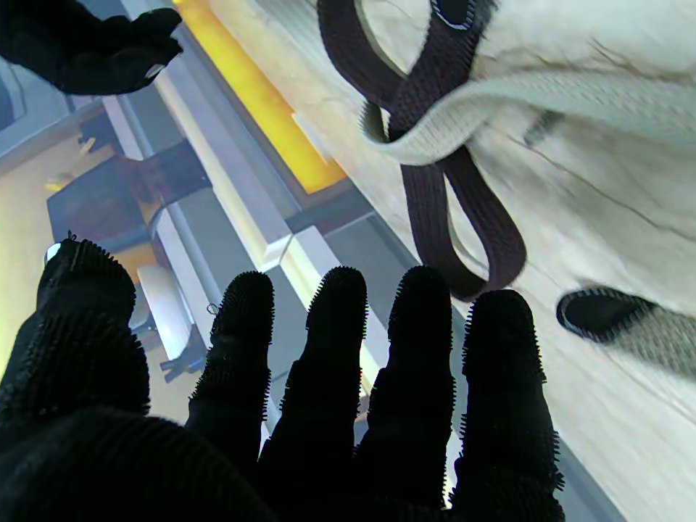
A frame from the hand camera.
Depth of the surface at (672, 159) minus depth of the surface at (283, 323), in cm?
Approx. -32.1 cm.
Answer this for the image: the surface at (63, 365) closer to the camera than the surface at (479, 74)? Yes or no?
Yes.
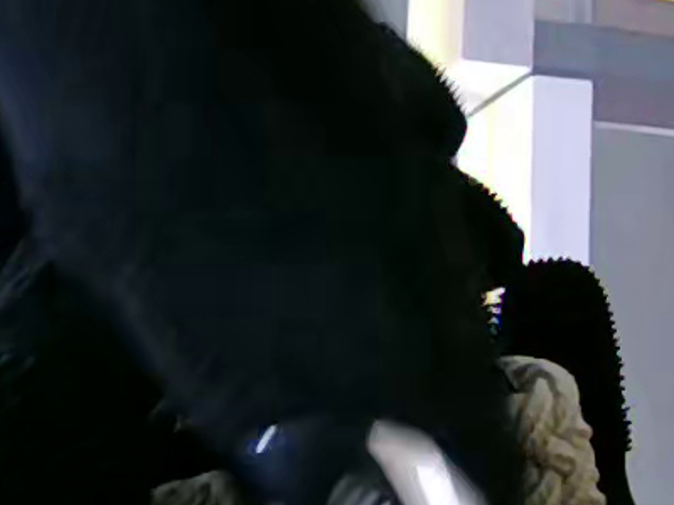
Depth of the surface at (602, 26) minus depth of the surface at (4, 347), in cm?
Approx. 41.7 cm.
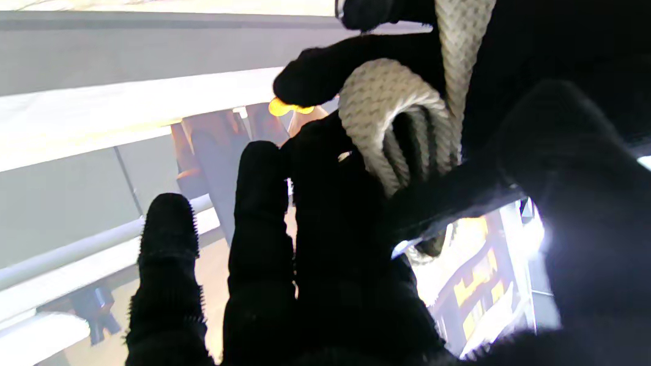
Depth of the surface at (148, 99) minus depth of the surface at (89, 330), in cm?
Approx. 6.4 cm.
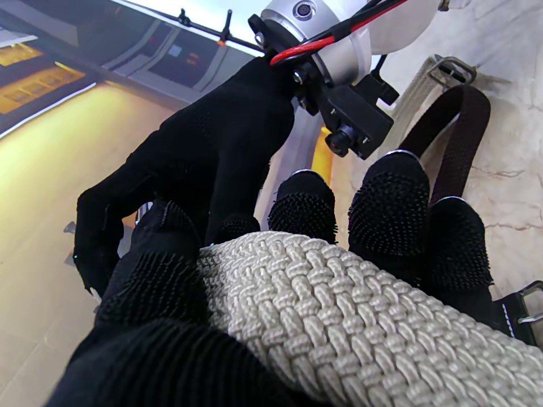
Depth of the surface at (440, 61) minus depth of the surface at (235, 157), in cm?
Approx. 17.8 cm.
